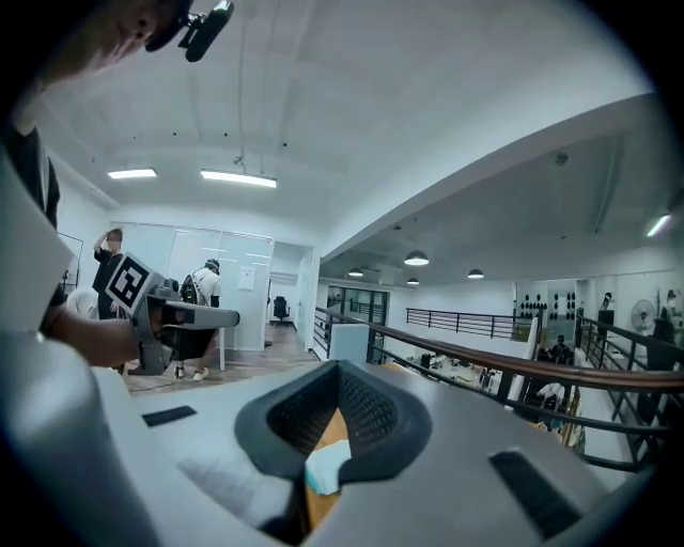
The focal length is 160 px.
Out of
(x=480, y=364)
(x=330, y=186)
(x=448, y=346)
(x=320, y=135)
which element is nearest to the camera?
(x=480, y=364)

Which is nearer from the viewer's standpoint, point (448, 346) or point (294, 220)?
point (448, 346)

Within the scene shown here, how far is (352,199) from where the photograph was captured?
2.434 meters

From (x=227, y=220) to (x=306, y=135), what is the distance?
2207 millimetres

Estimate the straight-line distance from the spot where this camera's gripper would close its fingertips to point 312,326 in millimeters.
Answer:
3540

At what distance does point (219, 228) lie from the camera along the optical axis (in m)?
2.694

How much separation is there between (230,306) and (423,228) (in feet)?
16.028

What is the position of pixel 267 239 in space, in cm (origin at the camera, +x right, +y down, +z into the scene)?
(-155.9, -84.3, 313.5)

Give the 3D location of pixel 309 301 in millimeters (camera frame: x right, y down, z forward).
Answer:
(-719, 470, 3441)

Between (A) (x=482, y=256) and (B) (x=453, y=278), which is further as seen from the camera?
(B) (x=453, y=278)

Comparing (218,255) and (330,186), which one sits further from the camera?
(330,186)

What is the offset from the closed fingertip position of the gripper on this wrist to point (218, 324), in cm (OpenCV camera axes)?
(-16.5, 0.8, 8.1)

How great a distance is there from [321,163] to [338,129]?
75.2 centimetres

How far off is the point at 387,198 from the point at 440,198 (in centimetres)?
57.1

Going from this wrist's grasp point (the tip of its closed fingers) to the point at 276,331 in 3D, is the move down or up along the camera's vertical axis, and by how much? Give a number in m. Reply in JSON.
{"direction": "down", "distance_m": 1.534}

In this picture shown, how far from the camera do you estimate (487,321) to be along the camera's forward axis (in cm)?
446.9

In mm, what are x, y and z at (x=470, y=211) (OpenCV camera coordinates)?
(2828, -1530, 2850)

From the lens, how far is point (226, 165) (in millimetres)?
2324

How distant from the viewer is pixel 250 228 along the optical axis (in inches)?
116.74

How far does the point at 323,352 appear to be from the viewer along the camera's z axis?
10.142 feet

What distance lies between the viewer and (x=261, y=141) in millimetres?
2035

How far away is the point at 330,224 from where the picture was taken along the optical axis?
331.1 centimetres

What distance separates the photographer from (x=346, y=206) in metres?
2.606

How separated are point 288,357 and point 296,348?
1.928 feet

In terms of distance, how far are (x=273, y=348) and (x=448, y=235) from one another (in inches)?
213.39

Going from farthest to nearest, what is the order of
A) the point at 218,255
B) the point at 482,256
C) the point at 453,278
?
the point at 453,278, the point at 482,256, the point at 218,255

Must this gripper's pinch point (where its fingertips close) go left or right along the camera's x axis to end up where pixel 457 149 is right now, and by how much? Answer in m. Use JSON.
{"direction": "right", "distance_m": 0.823}
